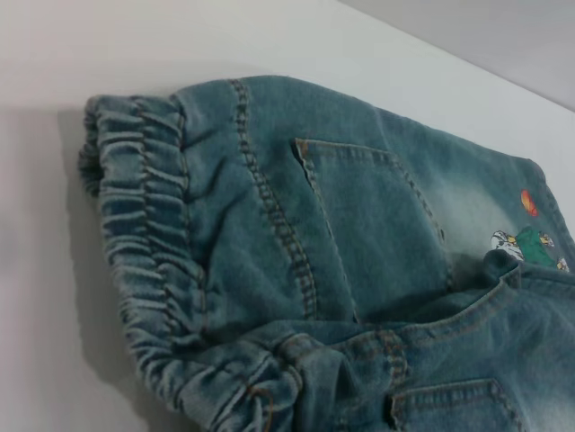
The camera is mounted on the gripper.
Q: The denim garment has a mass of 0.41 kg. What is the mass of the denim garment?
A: 0.41 kg
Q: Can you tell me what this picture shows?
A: A piece of denim clothing with a gathered elastic waistband, pockets and a small cartoon-like design lies on a pale surface.
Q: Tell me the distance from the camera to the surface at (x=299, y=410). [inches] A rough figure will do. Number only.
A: 9
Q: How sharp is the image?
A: Slightly soft and blurry
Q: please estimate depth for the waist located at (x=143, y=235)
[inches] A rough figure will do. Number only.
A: 9
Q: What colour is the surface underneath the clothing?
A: It is whitish.
